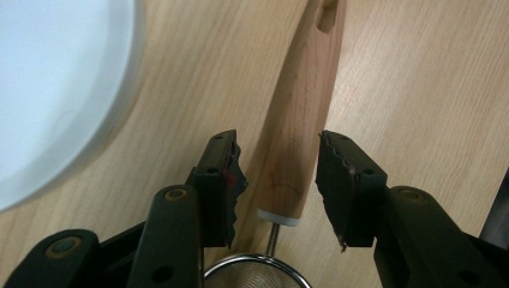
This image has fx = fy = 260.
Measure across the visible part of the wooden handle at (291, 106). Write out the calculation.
True size ~ 3.0 cm
Opposite edges: (271, 102), (326, 115)
Size in the image = sqrt((326 - 271)**2 + (115 - 102)**2) = 57 px
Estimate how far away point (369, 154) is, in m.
0.14
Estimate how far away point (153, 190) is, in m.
0.14
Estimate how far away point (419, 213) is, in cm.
6.2
